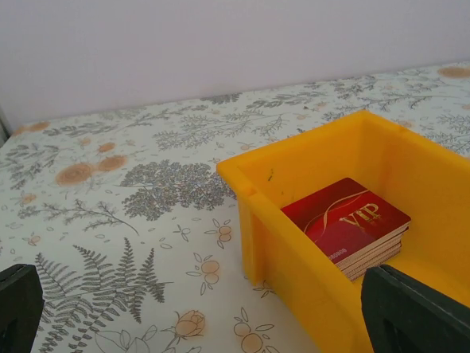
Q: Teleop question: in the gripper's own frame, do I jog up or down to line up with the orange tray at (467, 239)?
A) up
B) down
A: B
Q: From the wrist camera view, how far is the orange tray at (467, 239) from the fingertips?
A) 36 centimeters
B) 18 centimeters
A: B
